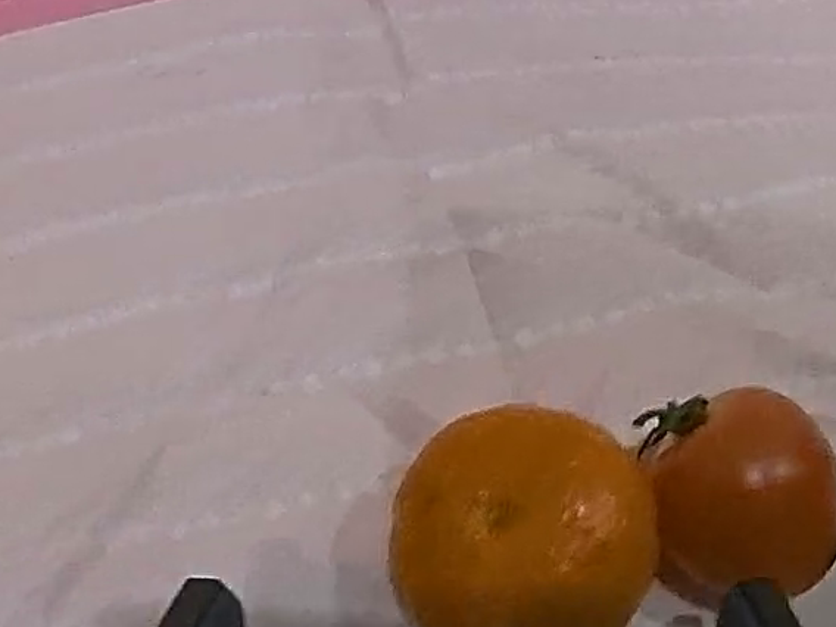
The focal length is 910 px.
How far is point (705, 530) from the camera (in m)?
0.131
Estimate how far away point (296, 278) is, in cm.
16.3
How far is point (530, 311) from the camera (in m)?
0.166
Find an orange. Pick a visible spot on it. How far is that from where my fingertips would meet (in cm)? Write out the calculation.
Where the fingertips would meet: pixel (483, 599), depth ~ 13.1 cm
Orange: pixel (527, 545), depth ~ 12.0 cm
Forward = object depth - fingertip depth = 12.0 - 13.1 = -1.1 cm
Right of the fingertips ~ 0.6 cm
Down from the fingertips ~ -1.0 cm
Straight-line distance = sqrt(forward**2 + right**2 + down**2) = sqrt((-1.1)**2 + 0.6**2 + (-1.0)**2) = 1.6 cm
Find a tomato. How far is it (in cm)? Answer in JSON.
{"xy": [748, 473], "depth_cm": 13.0}
